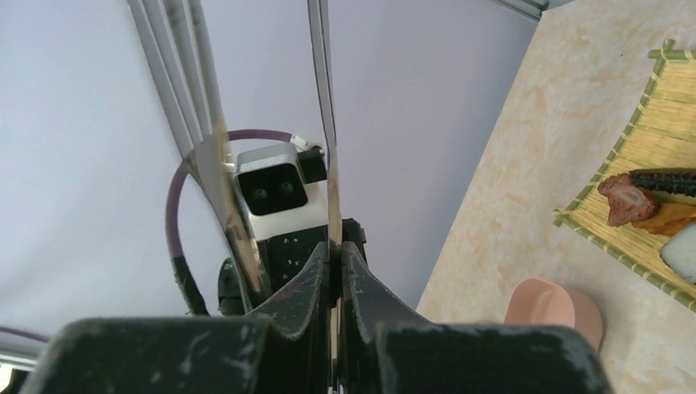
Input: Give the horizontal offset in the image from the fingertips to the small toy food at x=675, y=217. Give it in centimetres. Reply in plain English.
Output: The lateral shift required before the jaws line up with the small toy food at x=675, y=217 is 30 cm to the right.
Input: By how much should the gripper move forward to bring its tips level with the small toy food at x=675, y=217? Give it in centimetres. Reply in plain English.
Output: Along where the gripper points, the separation between its tips and the small toy food at x=675, y=217 is 11 cm.
